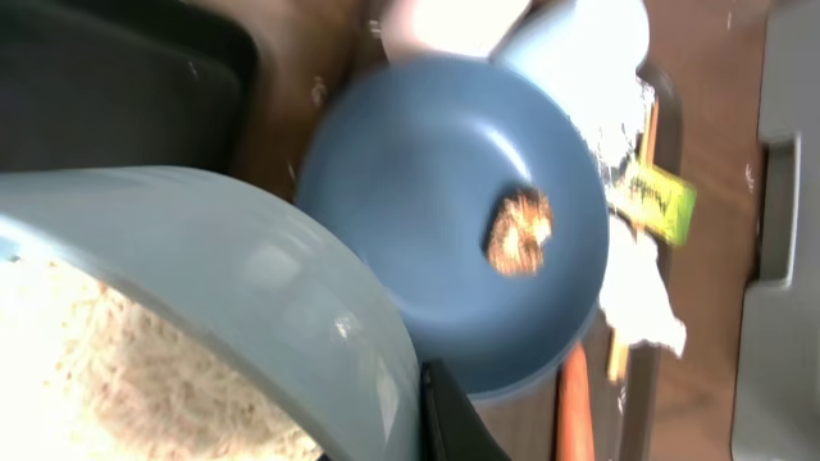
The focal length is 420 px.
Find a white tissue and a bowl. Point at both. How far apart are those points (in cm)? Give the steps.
White tissue: at (633, 299), depth ~ 30.9 cm
Bowl: at (445, 133), depth ~ 28.4 cm
Difference across the image ~ 18.4 cm
Depth difference = 30.9 - 28.4 = 2.5 cm
Distance = sqrt(difference across the image**2 + depth difference**2) = sqrt(18.4**2 + 2.5**2) = 18.6 cm
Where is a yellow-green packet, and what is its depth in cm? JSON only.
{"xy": [654, 196], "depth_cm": 33.7}
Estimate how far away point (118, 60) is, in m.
0.224
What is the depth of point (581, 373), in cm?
29.8
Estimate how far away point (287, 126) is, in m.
0.256
